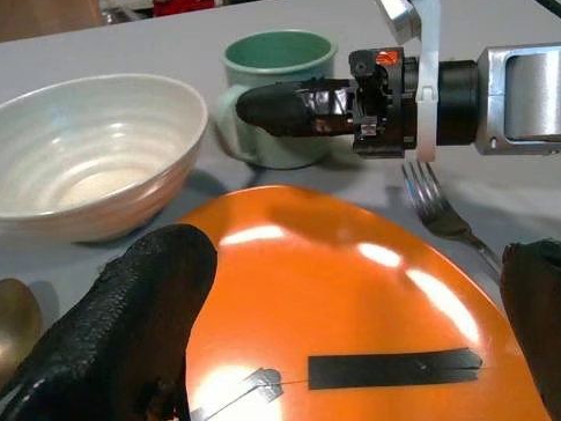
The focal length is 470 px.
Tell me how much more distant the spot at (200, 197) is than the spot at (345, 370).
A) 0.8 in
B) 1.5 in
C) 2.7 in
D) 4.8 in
D)
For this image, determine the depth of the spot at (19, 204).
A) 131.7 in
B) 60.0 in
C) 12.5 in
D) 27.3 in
C)
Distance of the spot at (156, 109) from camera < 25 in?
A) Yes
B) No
A)
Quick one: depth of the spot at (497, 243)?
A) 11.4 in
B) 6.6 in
A)
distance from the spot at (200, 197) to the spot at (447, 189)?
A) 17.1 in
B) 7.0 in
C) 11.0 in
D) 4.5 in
B)
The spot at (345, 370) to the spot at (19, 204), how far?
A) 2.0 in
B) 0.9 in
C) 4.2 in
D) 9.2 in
D)
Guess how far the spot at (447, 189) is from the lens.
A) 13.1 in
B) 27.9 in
A)
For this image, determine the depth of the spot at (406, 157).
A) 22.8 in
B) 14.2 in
B)
